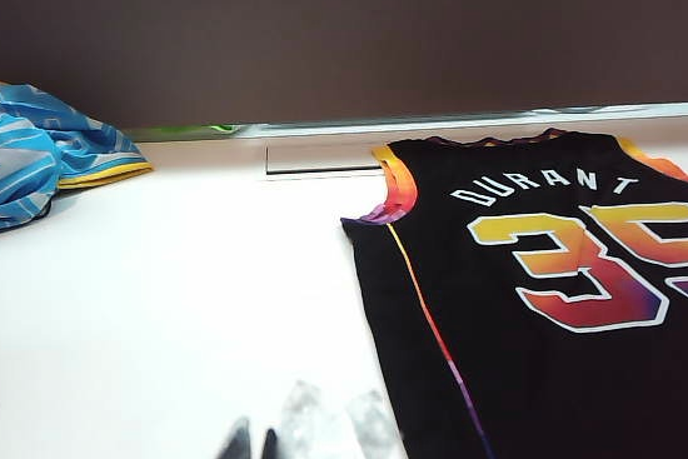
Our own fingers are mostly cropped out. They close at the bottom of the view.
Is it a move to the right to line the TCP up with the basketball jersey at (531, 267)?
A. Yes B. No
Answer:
A.
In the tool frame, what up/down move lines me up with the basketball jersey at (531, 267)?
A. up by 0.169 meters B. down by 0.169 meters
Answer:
B.
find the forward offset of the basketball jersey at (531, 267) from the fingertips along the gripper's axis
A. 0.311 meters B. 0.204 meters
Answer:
A.
